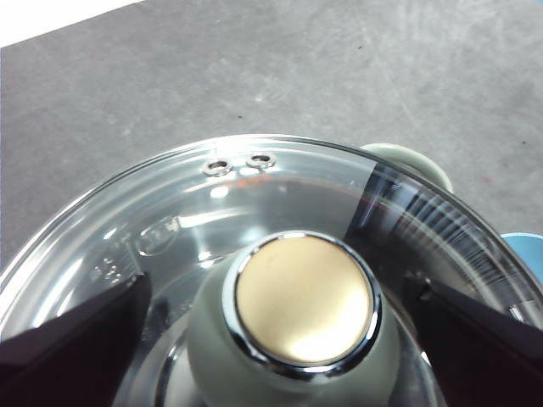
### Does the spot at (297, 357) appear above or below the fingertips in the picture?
Below

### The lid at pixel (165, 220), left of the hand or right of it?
Left

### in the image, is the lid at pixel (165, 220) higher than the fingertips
Yes

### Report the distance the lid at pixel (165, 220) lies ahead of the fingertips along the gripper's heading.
Approx. 7.4 centimetres

